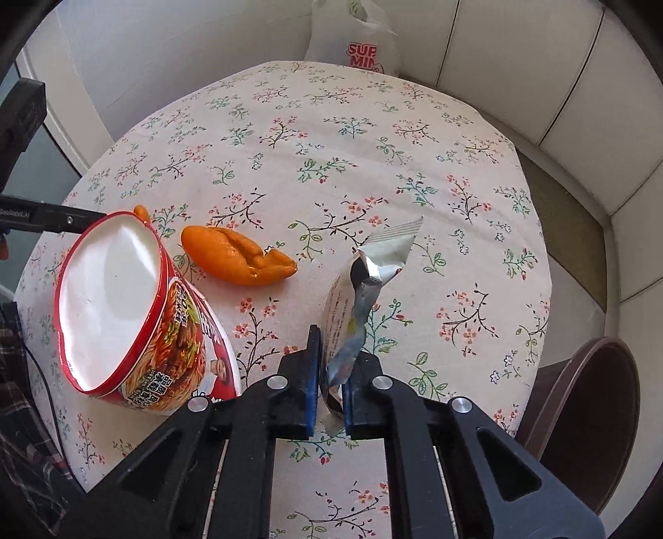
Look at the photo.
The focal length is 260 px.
Input: Depth estimate for the surface at (413, 384), please.
1) 0.150 m 2) 0.286 m
Output: 1) 0.150 m
Input: Distance of the surface at (419, 391) from the lens?
1) 0.148 m 2) 0.072 m
Output: 1) 0.148 m
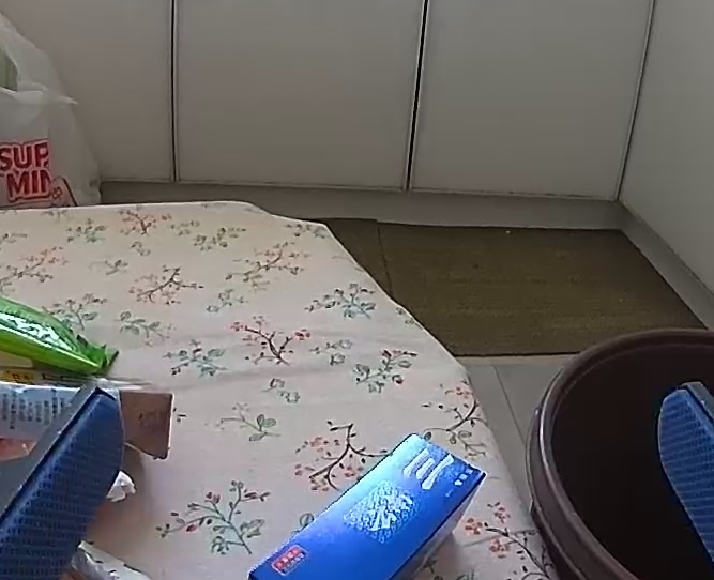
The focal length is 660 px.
Input: Depth estimate for the surface at (324, 262), please.
1) 0.544 m 2) 0.288 m
Output: 1) 0.544 m
Input: Distance of the surface at (178, 73) from the lens?
1) 1.444 m 2) 2.970 m 3) 2.071 m 4) 1.007 m
Output: 4) 1.007 m
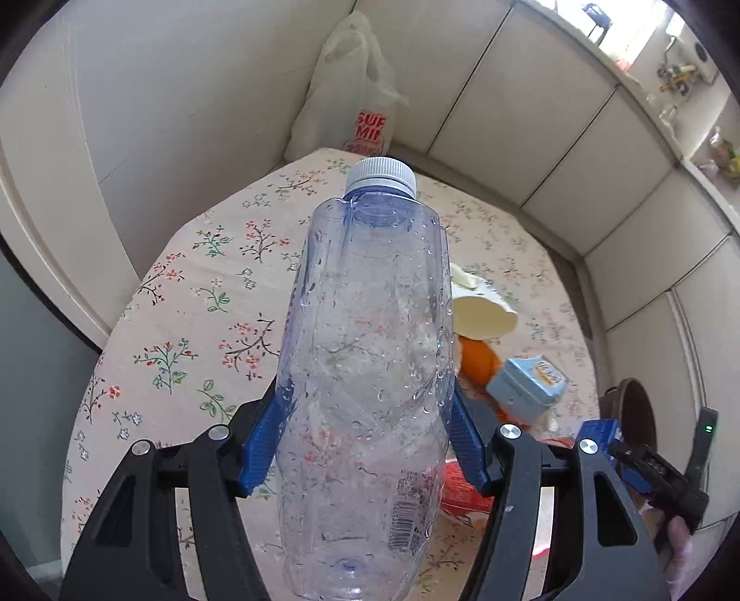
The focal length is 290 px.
Input: Depth estimate for the surface at (146, 352), please.
1) 0.618 m 2) 0.424 m 3) 0.291 m 4) 0.200 m
Output: 4) 0.200 m
Input: Distance of the surface at (518, 433) from the lens?
1) 0.039 m 2) 0.022 m 3) 0.072 m
Output: 3) 0.072 m
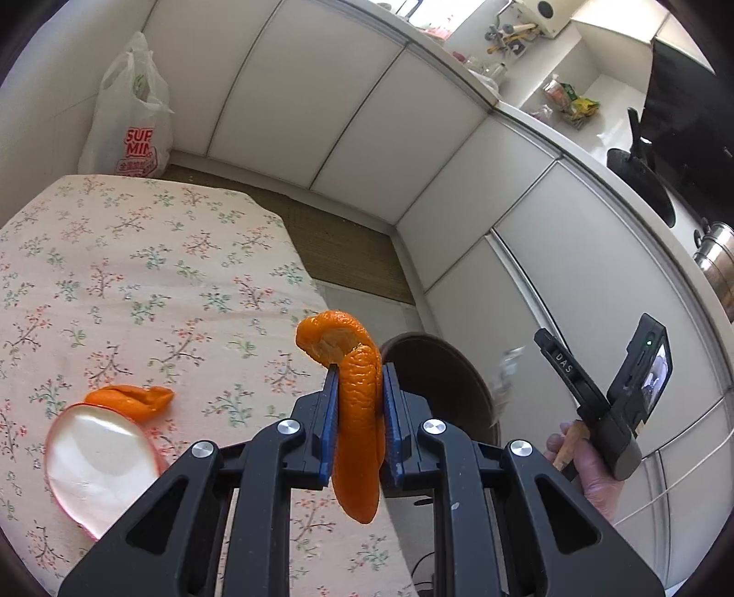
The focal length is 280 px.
Input: Depth estimate for the surface at (309, 530), please.
1) 0.381 m 2) 0.204 m 3) 1.328 m 4) 0.711 m
Output: 2) 0.204 m
Input: Distance of the surface at (272, 438) from the lens?
1) 0.071 m 2) 0.111 m
Output: 1) 0.071 m
